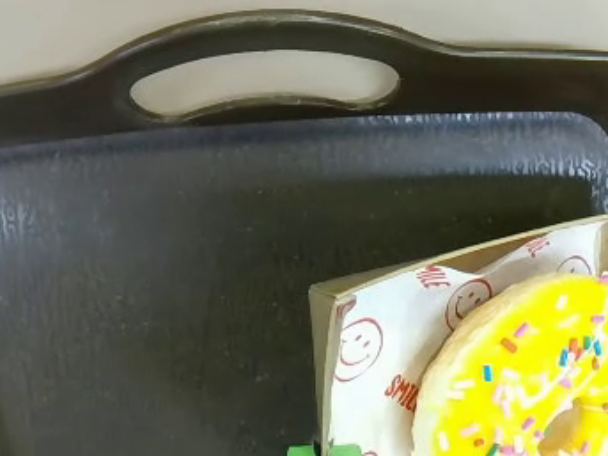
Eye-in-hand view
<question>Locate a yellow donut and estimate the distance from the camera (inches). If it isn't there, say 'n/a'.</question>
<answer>[541, 410], 6.6 inches</answer>
